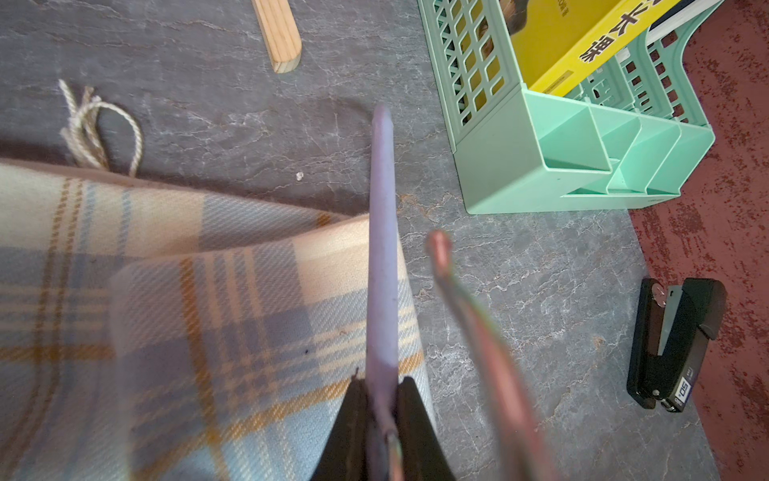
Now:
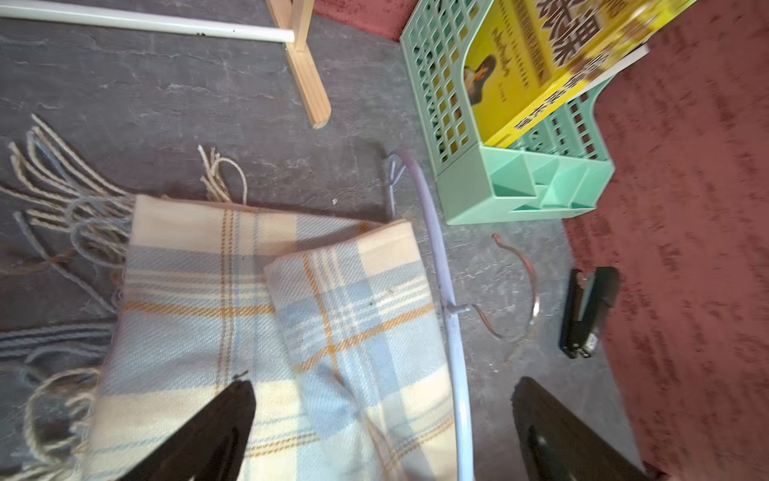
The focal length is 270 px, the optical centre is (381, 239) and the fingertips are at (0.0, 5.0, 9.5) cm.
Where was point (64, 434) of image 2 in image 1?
out of view
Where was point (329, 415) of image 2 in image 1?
out of view
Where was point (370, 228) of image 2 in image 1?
[330, 221]
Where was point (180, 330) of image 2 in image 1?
out of view
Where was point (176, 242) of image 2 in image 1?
out of view
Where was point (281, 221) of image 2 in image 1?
[174, 203]
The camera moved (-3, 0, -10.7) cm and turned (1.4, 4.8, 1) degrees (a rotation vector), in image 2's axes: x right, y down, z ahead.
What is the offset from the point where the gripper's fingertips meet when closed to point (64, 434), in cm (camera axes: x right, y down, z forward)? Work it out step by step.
In image 1: out of view, so can't triangulate
Estimated depth ~ 17.1 cm
Right of the camera ~ -20.2 cm
Down from the camera ~ 11.6 cm
Offset = (right, down, depth) - fingertips = (-20.2, 11.6, 17.1) - (0.0, 5.0, 9.5) = (-20.2, 6.6, 7.6) cm
Between the fingers? no
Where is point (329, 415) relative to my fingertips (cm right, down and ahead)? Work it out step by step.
In image 1: out of view, so can't triangulate
Estimated depth ~ 22.9 cm
Right of the camera ~ -4.4 cm
Down from the camera ~ 14.0 cm
Offset = (right, down, depth) - fingertips = (-4.4, 14.0, 22.9) - (0.0, 5.0, 9.5) = (-4.4, 9.0, 13.4) cm
Between the fingers? no
